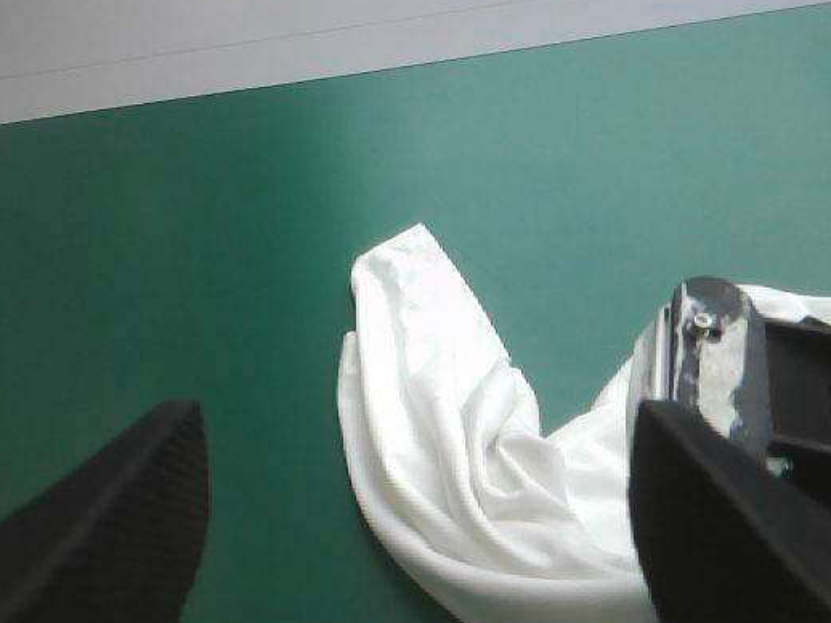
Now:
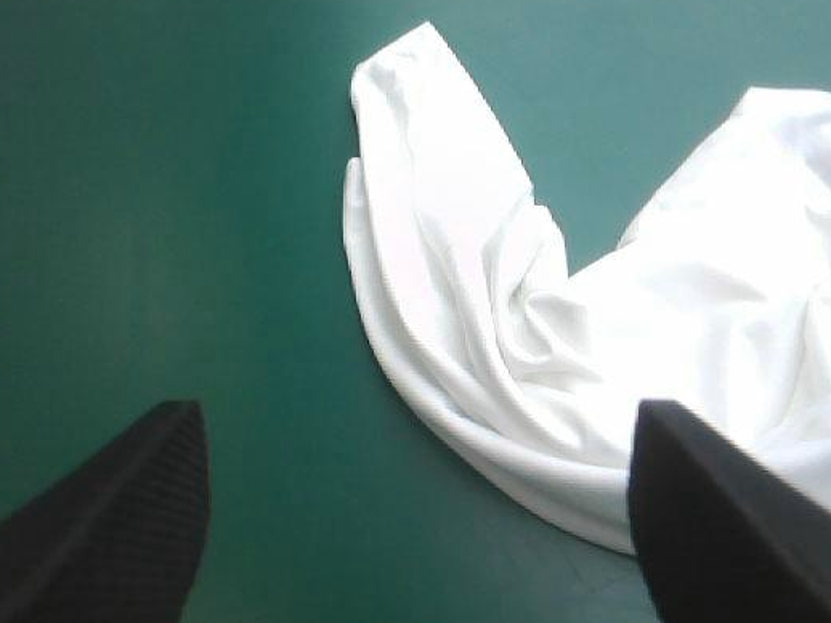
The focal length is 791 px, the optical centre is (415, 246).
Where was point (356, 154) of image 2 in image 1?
[353, 329]
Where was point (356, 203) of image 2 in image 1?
[350, 370]
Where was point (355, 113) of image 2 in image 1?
[353, 294]
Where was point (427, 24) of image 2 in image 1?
[420, 225]
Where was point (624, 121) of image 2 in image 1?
[590, 304]
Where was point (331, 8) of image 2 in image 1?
[339, 214]
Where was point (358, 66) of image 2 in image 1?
[358, 257]
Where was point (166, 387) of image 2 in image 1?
hidden
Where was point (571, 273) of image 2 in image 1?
[545, 432]
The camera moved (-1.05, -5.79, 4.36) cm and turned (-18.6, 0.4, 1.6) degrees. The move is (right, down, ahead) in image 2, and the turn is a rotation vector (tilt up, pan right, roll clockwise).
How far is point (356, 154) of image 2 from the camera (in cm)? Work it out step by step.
Match in image 1: (353, 329)
Lens distortion: small
Corrected for the turn = (353, 329) rotated by (18.6, -0.4, -1.6) degrees = (345, 71)
Parallax in y = 71 - 154 = -83 px
Pixels from centre = 71 - 246 = -175 px
Depth = (focal length · move down - pixels from centre · move ahead) / parallax = (791 · (-5.79) - (-175) · 4.36) / (-83) = (-4579.89 - (-763)) / (-83) = -3816.89 / (-83) = 46.0 cm
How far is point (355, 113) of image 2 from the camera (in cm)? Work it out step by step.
Match in image 1: (353, 294)
Lens distortion: small
Corrected for the turn = (353, 294) rotated by (18.6, -0.4, -1.6) degrees = (343, 34)
Parallax in y = 34 - 113 = -79 px
Pixels from centre = 34 - 246 = -212 px
Depth = (focal length · move down - pixels from centre · move ahead) / parallax = (791 · (-5.79) - (-212) · 4.36) / (-79) = (-4579.89 - (-924.32)) / (-79) = -3655.57 / (-79) = 46.3 cm
